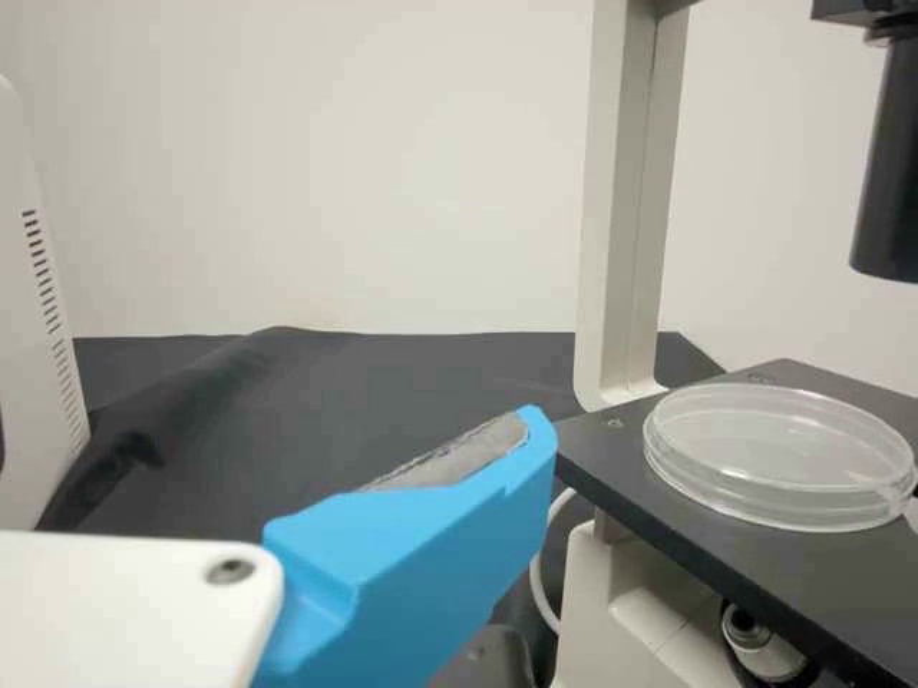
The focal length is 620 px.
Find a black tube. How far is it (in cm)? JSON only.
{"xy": [884, 251], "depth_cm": 19.8}
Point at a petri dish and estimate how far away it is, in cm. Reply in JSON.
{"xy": [779, 457], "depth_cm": 23.0}
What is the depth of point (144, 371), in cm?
90.2
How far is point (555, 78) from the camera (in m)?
0.89
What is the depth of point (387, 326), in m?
1.02
